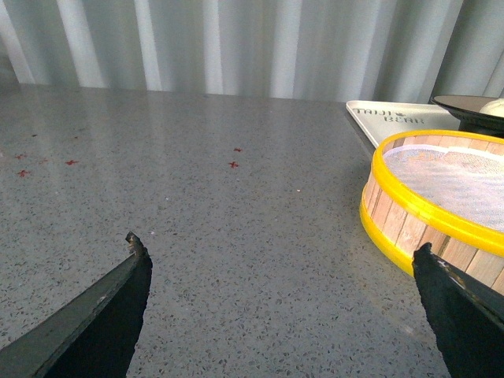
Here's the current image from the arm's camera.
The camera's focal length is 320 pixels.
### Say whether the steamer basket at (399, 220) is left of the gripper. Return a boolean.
False

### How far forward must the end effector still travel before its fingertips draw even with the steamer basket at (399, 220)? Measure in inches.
Roughly 5.3 inches

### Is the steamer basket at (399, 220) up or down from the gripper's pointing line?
Down

